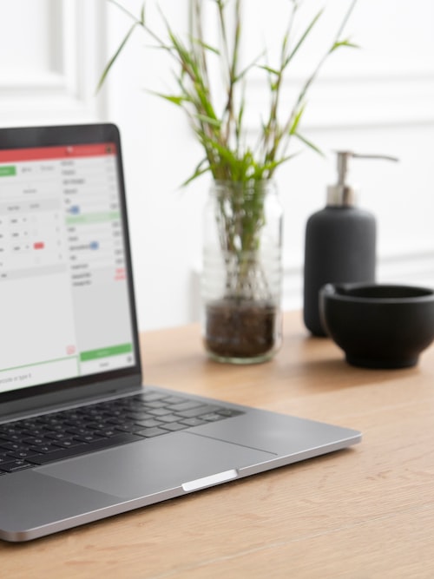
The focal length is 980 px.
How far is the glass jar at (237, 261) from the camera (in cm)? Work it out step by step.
Edge pixels: (242, 182), (242, 363)
True span ≈ 22.5 cm
Apparent span = 363 − 182 = 181 px
Depth = focal length × true span ÷ apparent span = 980 × 22.5 ÷ 181 = 121.8 cm
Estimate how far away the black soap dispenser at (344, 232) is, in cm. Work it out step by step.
Edge pixels: (360, 153), (323, 336)
True span ≈ 25.4 cm
Apparent span = √((360 − 323)² + (336 − 153)²) = 187 px
Depth = focal length × true span ÷ apparent span = 980 × 25.4 ÷ 187 = 133.1 cm
